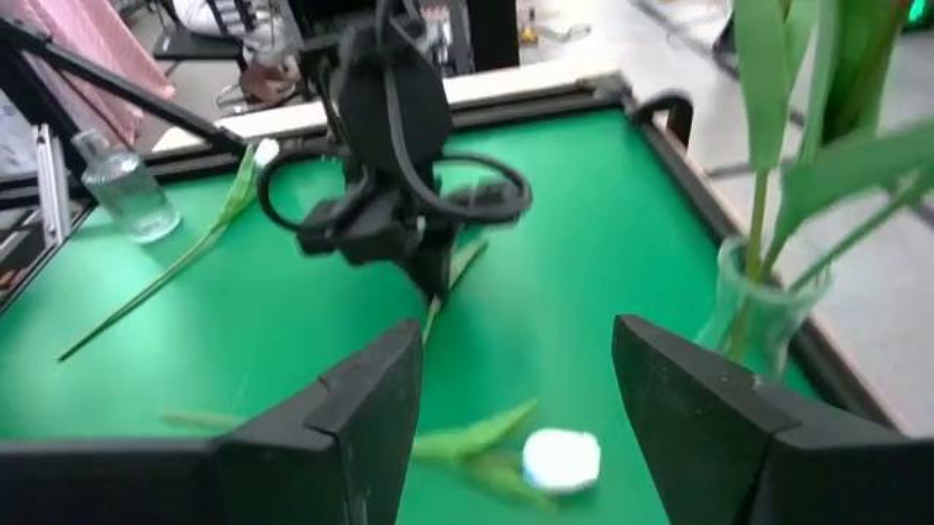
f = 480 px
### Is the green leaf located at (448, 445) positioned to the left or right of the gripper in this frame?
left

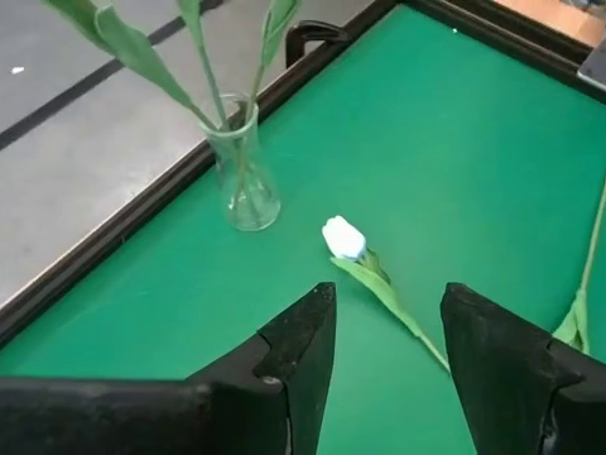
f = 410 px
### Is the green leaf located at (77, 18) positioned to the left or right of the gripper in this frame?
left

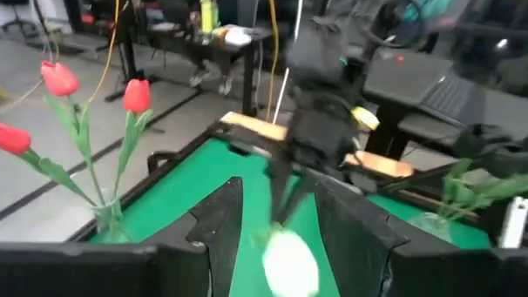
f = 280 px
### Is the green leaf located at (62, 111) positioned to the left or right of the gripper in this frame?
left

